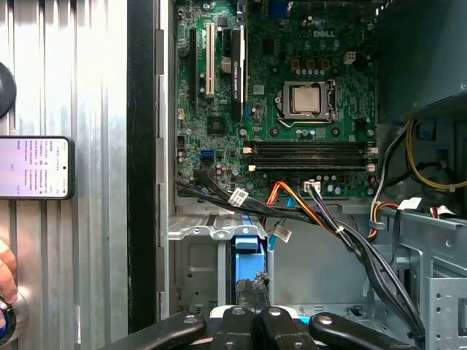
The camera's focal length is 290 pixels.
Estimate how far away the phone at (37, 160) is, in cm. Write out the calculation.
True span ≈ 7.8 cm
Edges: (37, 136), (37, 199)
Span in pixels = 199 - 136 = 63 px
Depth = focal length * true span / span in pixels = 290 * 7.8 / 63 = 35.9 cm
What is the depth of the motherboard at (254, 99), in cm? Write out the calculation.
True span ≈ 24.3 cm
Edges: (177, 99), (374, 99)
Span in pixels = 374 - 177 = 197 px
Depth = focal length * true span / span in pixels = 290 * 24.3 / 197 = 35.8 cm
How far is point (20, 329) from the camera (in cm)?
36.0
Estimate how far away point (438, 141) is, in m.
0.366
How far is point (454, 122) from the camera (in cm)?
36.2
